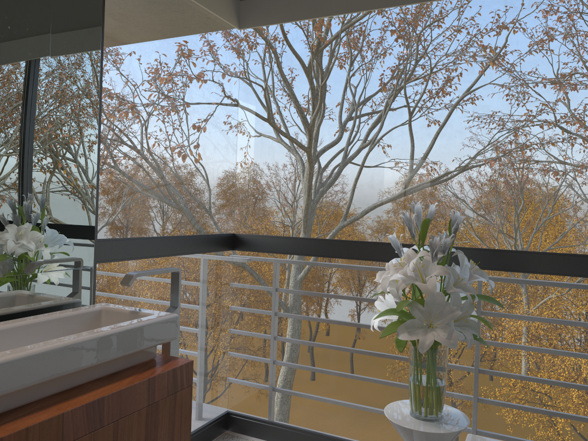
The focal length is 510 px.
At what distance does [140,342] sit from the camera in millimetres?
1555

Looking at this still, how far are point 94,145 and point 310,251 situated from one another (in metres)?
1.17

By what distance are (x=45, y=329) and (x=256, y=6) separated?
75.5 inches

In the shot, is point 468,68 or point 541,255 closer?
point 541,255

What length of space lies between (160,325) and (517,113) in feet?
11.4

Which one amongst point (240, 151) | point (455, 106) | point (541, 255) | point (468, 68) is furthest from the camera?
point (455, 106)

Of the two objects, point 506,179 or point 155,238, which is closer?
point 155,238

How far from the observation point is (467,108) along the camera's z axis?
4319mm

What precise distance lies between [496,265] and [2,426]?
1.88m

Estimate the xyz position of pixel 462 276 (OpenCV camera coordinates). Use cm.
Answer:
(60, 22, 181)

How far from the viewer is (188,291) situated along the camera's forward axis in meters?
36.5

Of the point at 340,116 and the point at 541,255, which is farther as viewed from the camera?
the point at 340,116

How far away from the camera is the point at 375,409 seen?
6.05 metres

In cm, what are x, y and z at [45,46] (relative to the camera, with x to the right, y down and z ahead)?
(-81, -55, 166)

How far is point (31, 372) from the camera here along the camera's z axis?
1.22 meters

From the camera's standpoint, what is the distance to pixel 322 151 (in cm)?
1695

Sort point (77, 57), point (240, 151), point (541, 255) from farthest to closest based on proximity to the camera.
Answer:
1. point (240, 151)
2. point (541, 255)
3. point (77, 57)

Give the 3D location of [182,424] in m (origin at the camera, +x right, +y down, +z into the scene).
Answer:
(-0.36, 0.68, 1.65)

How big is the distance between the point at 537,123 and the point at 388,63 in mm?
1503

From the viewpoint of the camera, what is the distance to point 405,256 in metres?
1.82

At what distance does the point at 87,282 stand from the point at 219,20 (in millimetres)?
6887

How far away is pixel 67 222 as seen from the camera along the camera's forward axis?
178 centimetres

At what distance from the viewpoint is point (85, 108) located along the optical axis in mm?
1833
